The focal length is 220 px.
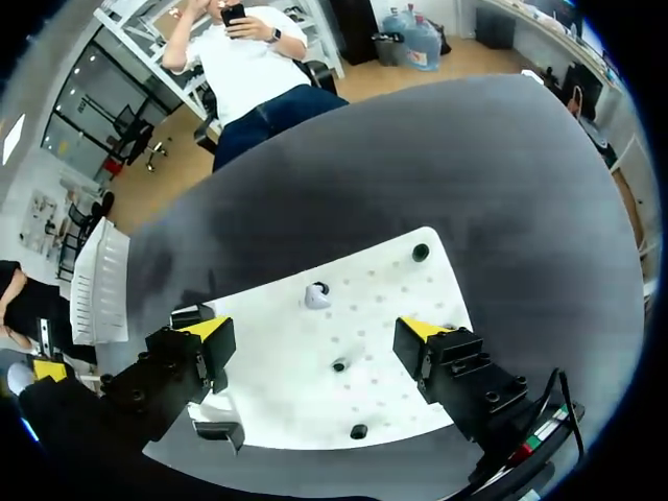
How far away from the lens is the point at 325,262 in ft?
0.602

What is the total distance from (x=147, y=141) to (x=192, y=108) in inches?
40.27

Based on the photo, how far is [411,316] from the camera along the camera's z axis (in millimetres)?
143

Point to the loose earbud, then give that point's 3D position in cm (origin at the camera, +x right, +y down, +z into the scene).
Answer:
[314, 295], at (-0.4, 3.3, 13.5)

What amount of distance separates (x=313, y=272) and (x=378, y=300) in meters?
0.056

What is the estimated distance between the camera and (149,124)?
169.6 centimetres

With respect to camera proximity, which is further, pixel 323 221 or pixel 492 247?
pixel 323 221

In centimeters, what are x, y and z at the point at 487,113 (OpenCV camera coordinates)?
(19.9, -15.6, 17.3)

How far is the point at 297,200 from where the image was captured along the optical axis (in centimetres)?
21.3

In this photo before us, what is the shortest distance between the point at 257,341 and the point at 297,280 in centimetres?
6.7

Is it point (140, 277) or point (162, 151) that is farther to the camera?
point (162, 151)

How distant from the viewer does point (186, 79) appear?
1.158m

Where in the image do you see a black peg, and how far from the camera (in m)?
(339, 365), 0.139 m

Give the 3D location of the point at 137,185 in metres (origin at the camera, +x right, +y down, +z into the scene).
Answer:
(-2.454, -0.773, 2.103)

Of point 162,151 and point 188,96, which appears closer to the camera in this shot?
point 188,96

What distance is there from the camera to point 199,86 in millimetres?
1309

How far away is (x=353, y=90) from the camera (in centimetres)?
129.9

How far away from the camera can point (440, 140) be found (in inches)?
7.23

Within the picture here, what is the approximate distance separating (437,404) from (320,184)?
21.9 centimetres
